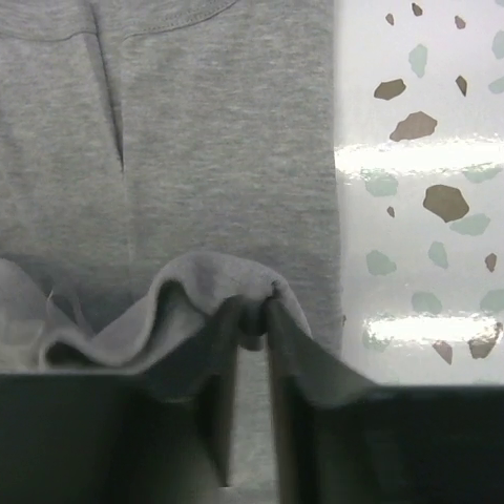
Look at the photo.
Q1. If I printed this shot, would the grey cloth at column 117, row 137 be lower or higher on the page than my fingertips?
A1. Higher.

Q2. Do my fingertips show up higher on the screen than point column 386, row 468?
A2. Yes.

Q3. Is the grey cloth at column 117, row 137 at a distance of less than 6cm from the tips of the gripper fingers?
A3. No.

